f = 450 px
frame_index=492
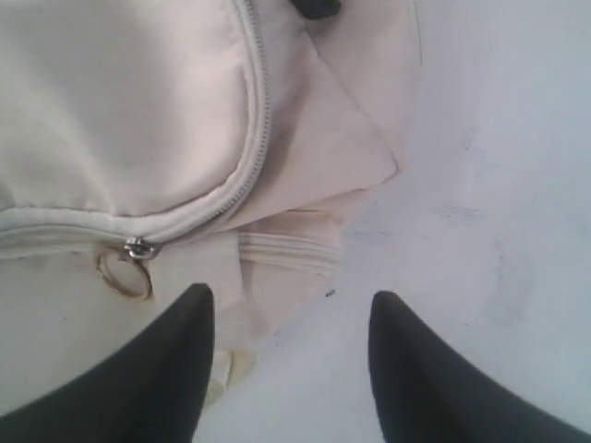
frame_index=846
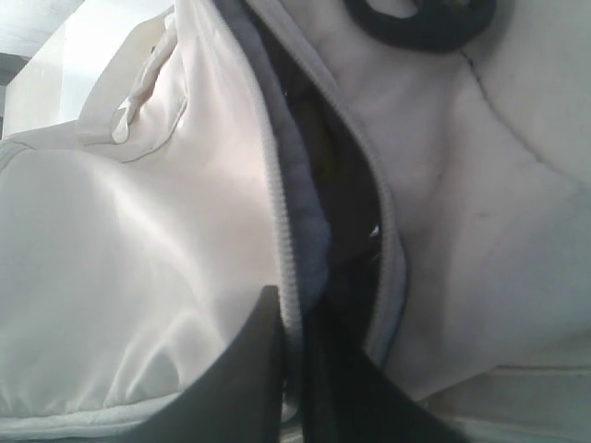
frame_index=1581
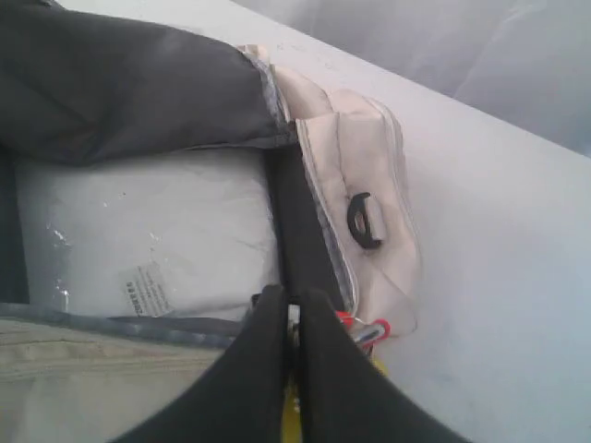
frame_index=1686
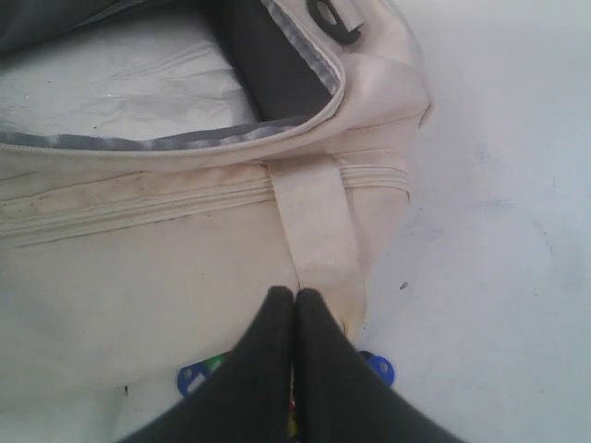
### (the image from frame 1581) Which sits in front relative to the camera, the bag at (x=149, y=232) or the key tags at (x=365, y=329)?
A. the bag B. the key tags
B.

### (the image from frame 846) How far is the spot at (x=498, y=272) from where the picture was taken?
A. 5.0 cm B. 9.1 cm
B.

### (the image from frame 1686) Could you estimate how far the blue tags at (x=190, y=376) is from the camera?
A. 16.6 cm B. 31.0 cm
B.

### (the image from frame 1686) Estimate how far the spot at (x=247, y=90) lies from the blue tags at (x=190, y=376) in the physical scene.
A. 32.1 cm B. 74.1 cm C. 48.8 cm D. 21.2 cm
D.

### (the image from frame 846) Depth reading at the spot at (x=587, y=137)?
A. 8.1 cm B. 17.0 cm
A.

